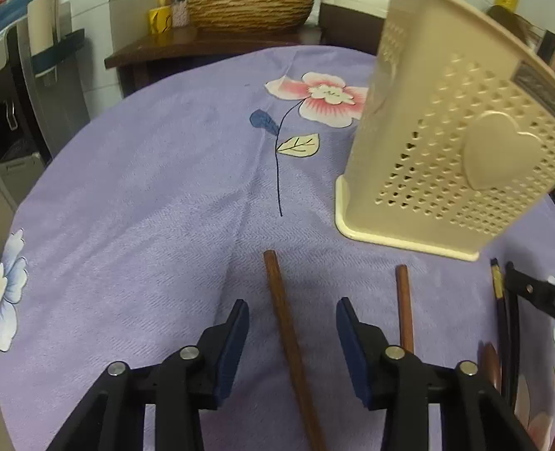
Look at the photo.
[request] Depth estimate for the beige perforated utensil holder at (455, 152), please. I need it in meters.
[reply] roughly 0.098 m
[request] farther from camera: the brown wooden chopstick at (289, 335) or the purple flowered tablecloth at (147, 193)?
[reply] the purple flowered tablecloth
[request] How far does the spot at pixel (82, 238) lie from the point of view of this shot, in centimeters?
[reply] roughly 14.7 cm
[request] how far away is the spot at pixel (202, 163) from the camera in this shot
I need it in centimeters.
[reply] roughly 19.6 cm
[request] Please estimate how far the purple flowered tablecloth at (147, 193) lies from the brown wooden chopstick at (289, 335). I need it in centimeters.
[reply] roughly 14.2 cm
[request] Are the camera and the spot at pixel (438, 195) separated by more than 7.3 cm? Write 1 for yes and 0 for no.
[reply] 1
